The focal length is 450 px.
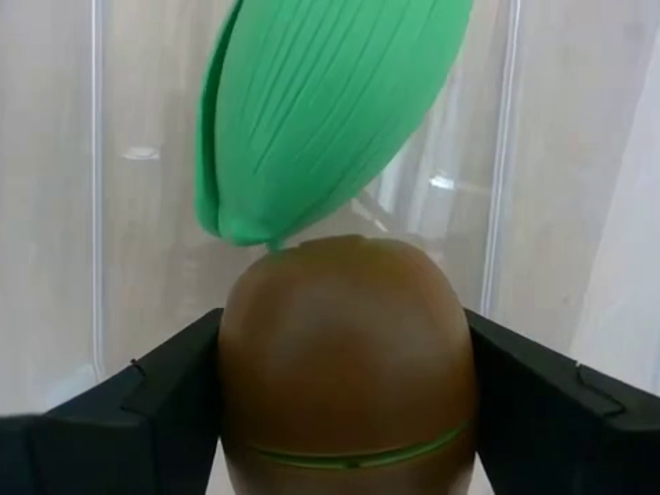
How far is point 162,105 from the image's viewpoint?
12.1cm

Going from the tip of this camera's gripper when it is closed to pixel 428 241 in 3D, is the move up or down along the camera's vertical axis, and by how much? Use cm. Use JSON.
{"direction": "up", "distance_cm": 2.1}

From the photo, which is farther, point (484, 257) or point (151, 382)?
point (484, 257)

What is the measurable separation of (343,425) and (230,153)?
0.169 ft

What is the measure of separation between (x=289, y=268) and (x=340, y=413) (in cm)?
2.5

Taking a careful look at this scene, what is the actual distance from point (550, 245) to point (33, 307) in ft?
0.51

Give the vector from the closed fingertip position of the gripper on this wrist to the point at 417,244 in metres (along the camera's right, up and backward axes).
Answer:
(0.023, 0.020, -0.023)

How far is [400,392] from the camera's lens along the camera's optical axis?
69 mm

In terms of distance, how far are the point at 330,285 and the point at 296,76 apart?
3.6cm

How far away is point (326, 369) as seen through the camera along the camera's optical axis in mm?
68

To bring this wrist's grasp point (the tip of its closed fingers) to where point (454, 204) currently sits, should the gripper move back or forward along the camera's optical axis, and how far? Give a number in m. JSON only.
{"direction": "forward", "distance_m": 0.022}

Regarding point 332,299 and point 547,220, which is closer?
point 332,299

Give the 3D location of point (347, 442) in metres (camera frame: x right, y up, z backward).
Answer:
(0.002, -0.030, -0.068)

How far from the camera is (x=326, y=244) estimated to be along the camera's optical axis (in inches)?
3.29

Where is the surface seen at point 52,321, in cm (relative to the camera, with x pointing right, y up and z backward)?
(-8.4, -2.2, -12.8)

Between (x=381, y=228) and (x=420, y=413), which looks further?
(x=381, y=228)

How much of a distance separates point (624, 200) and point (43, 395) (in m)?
0.18

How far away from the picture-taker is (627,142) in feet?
0.43

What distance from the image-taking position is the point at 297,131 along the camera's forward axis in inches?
3.10

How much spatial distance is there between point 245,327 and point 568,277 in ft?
0.35

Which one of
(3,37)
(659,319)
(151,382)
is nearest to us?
(151,382)

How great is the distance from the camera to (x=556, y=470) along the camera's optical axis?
0.222ft

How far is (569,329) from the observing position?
14.0 cm

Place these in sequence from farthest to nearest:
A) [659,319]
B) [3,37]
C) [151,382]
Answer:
[659,319], [3,37], [151,382]

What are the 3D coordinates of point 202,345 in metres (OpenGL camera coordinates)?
(-0.023, -0.018, -0.079)

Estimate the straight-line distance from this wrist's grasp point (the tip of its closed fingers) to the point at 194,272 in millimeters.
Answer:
48

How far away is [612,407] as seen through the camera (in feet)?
0.20
